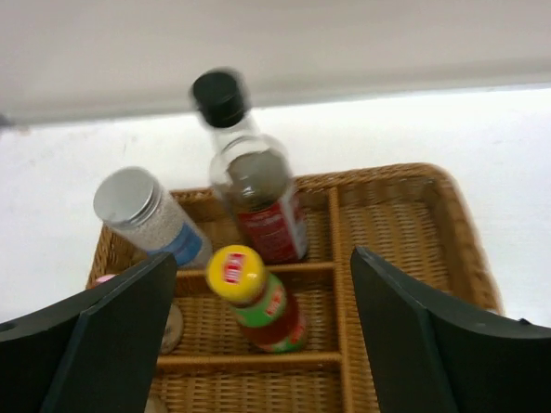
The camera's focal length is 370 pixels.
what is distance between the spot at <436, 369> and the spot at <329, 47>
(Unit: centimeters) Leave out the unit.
50.1
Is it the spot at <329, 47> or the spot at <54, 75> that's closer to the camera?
spot at <329, 47>
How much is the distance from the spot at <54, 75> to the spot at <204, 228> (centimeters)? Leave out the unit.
39.7
